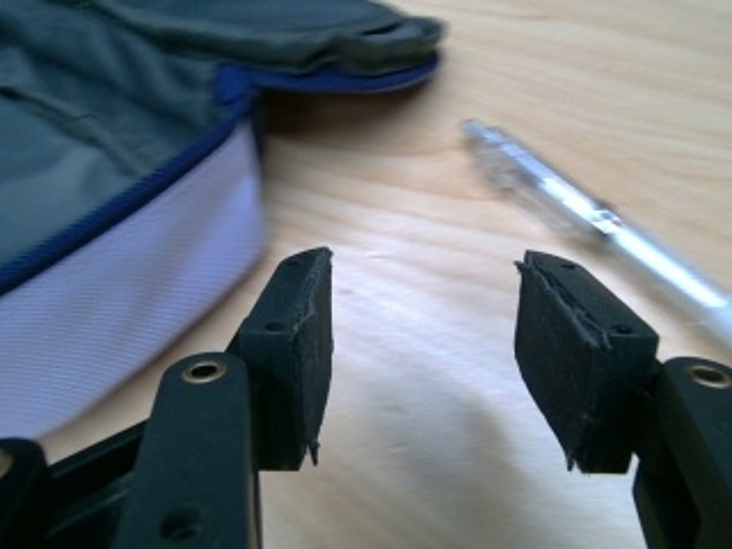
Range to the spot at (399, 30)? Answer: Somewhere near 17.7 centimeters.
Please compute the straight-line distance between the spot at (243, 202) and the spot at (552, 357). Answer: It's about 9.3 centimeters.
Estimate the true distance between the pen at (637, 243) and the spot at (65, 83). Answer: Roughly 20.9 centimeters.
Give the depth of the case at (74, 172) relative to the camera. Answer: It's roughly 17.0 centimeters from the lens.
